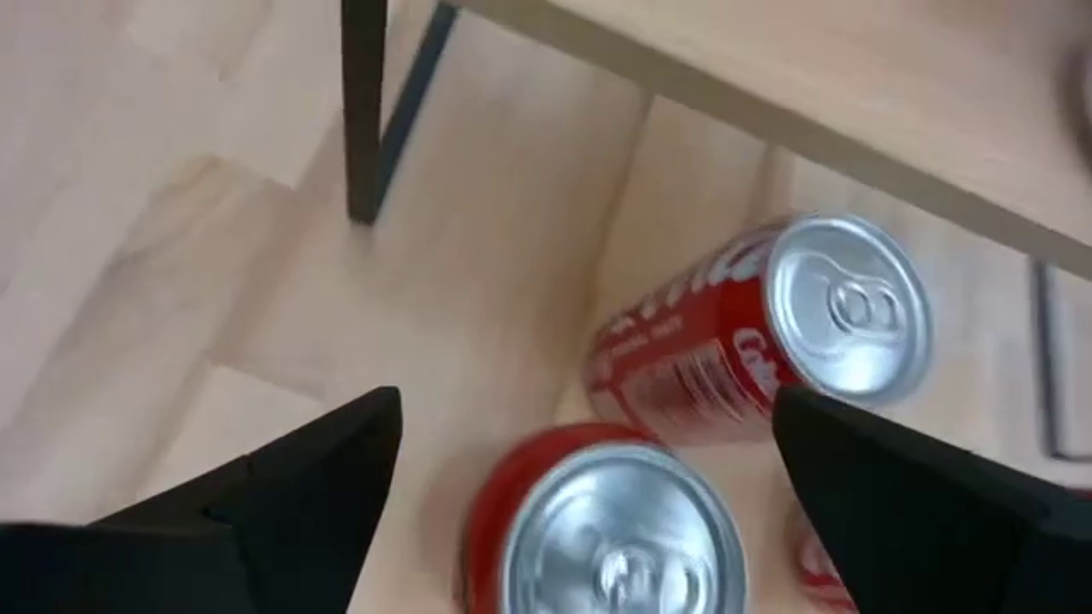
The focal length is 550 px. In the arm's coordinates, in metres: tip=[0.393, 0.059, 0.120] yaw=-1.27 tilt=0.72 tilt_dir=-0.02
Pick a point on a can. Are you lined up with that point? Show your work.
Can: at (797, 307)
Spot straight below the gripper: (485, 446)
Offset right in the image ≈ 0.056 m
Offset up in the image ≈ 0.026 m
Image right, in the arm's axes = (cos(yaw), sin(yaw)) = (cos(-1.27), sin(-1.27)) = (0.296, -0.955)
Image up, in the arm's axes = (-sin(yaw), cos(yaw)) = (0.955, 0.296)
Move = offset right · image right + offset up · image up = 0.056 · (0.296, -0.955) + 0.026 · (0.955, 0.296) = (0.041, -0.046) m
Target = tip + move = (0.393, 0.059) + (0.041, -0.046) = (0.434, 0.013) m
Length of the move = √(0.041² + (-0.046)²) = 0.062 m
Lined up (within 0.02 m)? 0.062 ≥ 0.02, so no
